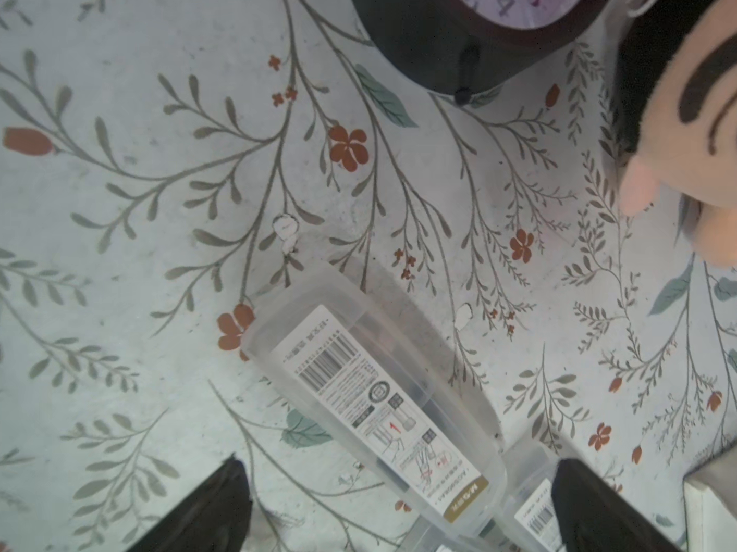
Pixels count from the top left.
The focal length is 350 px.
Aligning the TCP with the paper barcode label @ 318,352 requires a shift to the left.
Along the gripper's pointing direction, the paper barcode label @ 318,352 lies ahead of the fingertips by four centimetres.
